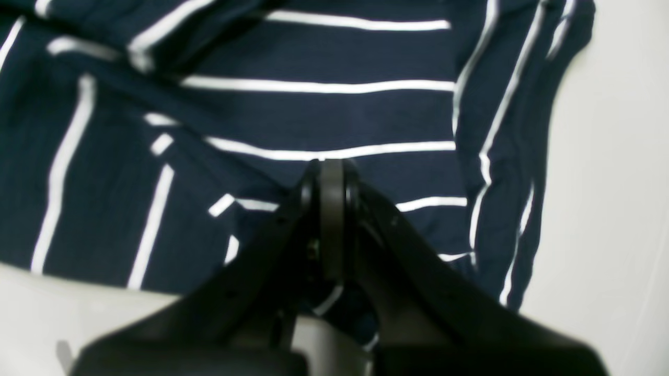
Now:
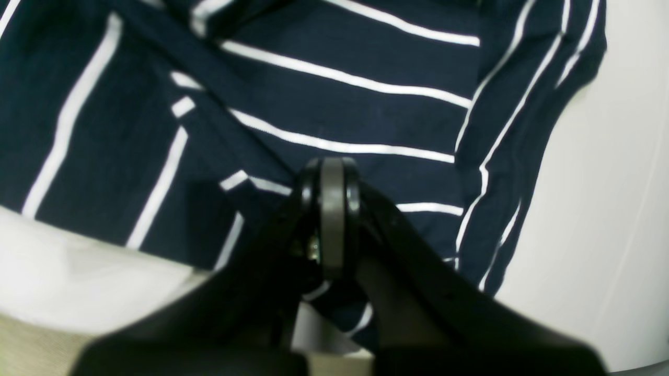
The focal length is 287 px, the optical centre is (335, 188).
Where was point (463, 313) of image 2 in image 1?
on the gripper
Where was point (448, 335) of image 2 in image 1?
on the gripper
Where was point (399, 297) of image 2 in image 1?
on the gripper
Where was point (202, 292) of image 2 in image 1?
on the gripper
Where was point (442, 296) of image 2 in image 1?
on the gripper
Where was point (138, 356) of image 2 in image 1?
on the gripper
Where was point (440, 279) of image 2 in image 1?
on the gripper
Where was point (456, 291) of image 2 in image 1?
on the gripper
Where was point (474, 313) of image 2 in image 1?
on the gripper
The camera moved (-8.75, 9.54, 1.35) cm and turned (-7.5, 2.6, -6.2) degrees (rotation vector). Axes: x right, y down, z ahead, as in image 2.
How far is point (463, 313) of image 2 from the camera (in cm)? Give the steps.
Same point in image 1: it moves with the camera, so can't triangulate
Depth by eye ≈ 5.2 cm
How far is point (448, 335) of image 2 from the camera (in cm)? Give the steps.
Same point in image 1: it moves with the camera, so can't triangulate
Depth by eye ≈ 5.1 cm
